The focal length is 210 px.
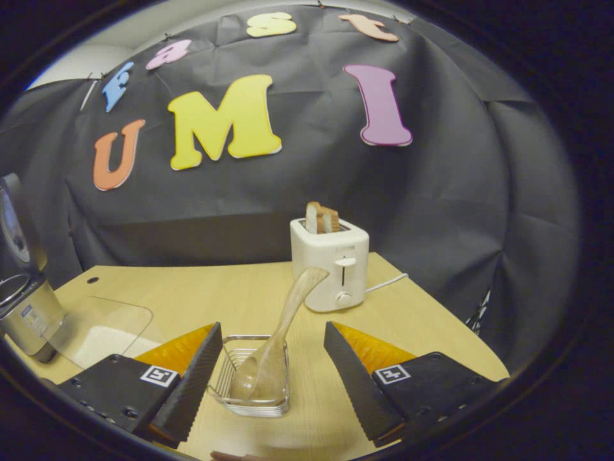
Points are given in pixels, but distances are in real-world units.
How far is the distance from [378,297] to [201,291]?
41.4cm

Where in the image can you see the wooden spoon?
[271,339]

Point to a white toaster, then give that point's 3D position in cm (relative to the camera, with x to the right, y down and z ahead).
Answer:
[332,262], at (4.4, 6.0, 35.2)

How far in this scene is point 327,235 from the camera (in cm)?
37.7

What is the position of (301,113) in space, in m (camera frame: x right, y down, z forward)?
(0.003, -0.350, 0.477)

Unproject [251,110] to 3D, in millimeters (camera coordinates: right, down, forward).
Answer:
(-130, -380, 482)

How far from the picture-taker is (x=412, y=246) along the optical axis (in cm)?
58.5

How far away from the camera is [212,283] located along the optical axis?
1.617ft

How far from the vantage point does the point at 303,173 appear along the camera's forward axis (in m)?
0.527

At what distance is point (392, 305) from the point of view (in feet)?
1.246

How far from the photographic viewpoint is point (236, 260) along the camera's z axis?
0.615 m

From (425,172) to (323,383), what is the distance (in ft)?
1.967

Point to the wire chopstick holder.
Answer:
(224,382)

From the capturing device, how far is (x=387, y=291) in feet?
1.435

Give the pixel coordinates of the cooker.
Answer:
[22, 307]

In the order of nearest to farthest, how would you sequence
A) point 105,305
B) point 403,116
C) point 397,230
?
point 105,305
point 403,116
point 397,230

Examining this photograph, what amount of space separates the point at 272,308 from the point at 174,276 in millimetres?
354

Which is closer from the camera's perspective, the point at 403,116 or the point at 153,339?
the point at 153,339

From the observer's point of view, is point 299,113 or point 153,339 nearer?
point 153,339

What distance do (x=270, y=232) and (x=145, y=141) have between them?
57.7cm

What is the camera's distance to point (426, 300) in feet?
1.248
